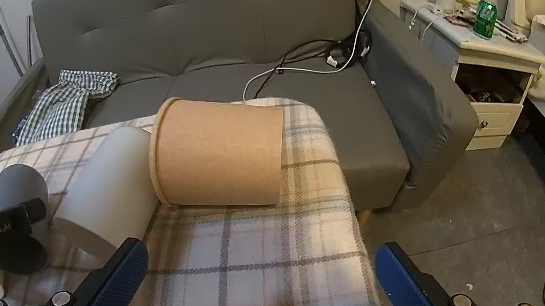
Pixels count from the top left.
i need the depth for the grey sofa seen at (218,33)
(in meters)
0.760

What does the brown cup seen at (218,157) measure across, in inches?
3.5

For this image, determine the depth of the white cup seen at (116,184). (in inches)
6.8

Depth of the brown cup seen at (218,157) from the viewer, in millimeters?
175

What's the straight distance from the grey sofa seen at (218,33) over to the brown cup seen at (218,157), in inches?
27.9

